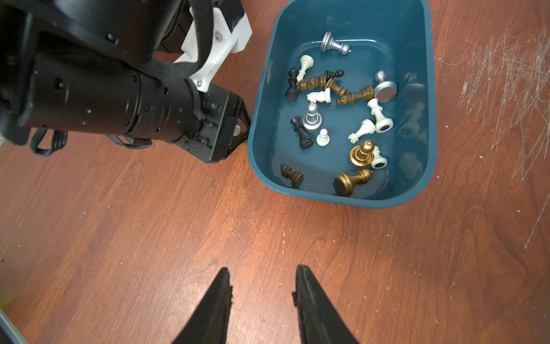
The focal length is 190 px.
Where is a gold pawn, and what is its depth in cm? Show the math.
Position in the image: (346, 182)
Endpoints: (335, 186), (368, 180)
Apparent span = √((368 - 335)² + (186 - 180)²) = 34 px
Real span ≈ 3.8 cm
Distance from the camera = focal length × real span / apparent span = 190 × 3.8 / 34 = 21.2 cm
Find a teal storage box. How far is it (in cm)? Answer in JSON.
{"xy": [384, 29], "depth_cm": 25.0}
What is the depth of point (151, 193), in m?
0.290
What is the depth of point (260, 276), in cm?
22.1
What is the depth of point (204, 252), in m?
0.245
